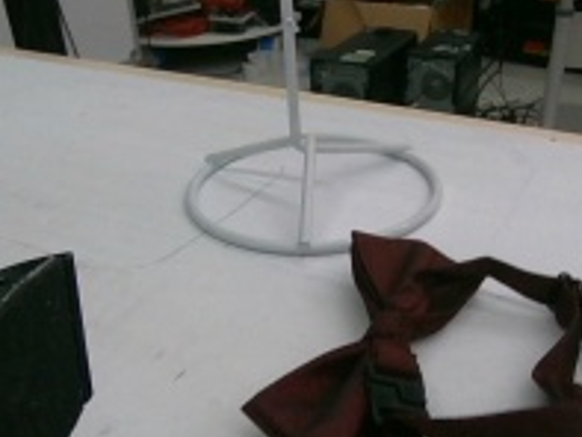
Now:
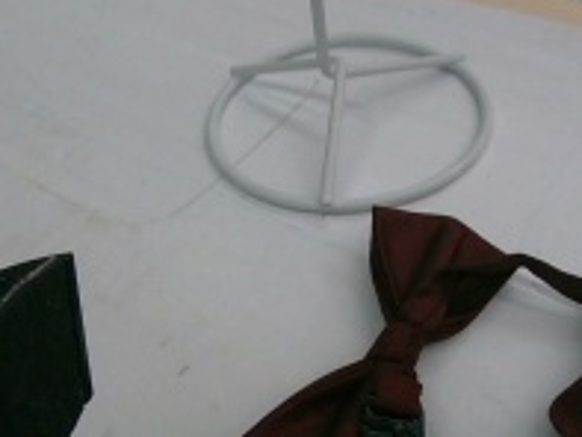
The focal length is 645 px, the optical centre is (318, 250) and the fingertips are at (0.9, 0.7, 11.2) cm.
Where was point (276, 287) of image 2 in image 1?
[264, 308]
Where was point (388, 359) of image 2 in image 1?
[382, 336]
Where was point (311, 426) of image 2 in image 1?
[317, 391]
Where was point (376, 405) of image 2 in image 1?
[378, 366]
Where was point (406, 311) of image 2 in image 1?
[393, 302]
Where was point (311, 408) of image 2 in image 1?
[316, 378]
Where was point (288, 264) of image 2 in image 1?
[273, 291]
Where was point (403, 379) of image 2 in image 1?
[399, 350]
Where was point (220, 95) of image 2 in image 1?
[196, 177]
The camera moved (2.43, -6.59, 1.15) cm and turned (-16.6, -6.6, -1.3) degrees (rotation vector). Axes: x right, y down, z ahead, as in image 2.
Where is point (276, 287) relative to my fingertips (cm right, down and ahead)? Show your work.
Match in image 1: (264, 308)
Lens distortion: small
With the camera's turn undone = (264, 308) rotated by (16.6, 6.6, 1.3) degrees = (340, 119)
Parallax in y = 119 - 287 = -168 px
Pixels from centre = 119 - 250 = -131 px
Depth = (focal length · move down - pixels from centre · move ahead) / parallax = (645 · (-6.59) - (-131) · 1.15) / (-168) = (-4250.55 - (-150.65)) / (-168) = -4099.9 / (-168) = 24.4 cm
Right of the camera = (x - centre x) · depth / focal length = (276 - 318) · 24.4 / 645 = -1.6 cm
Down from the camera = (y - centre y) · depth / focal length = (287 - 250) · 24.4 / 645 = 1.4 cm
From the fingertips = (right, down, depth) - fingertips = (-1.6, 1.4, 24.4) - (0.9, 0.7, 11.2) = (-2.5, 0.7, 13.2) cm
Between the fingers? no
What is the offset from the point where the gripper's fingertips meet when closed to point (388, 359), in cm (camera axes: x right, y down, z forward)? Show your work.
Match in image 1: (382, 336)
Lens distortion: small
With the camera's turn undone = (382, 336) rotated by (16.6, 6.6, 1.3) degrees = (459, 150)
Parallax in y = 150 - 359 = -209 px
Pixels from centre = 150 - 250 = -100 px
Depth = (focal length · move down - pixels from centre · move ahead) / parallax = (645 · (-6.59) - (-100) · 1.15) / (-209) = (-4250.55 - (-115)) / (-209) = -4135.55 / (-209) = 19.8 cm
Right of the camera = (x - centre x) · depth / focal length = (388 - 318) · 19.8 / 645 = 2.1 cm
Down from the camera = (y - centre y) · depth / focal length = (359 - 250) · 19.8 / 645 = 3.3 cm
From the fingertips = (right, down, depth) - fingertips = (2.1, 3.3, 19.8) - (0.9, 0.7, 11.2) = (1.2, 2.6, 8.6) cm
Between the fingers? no
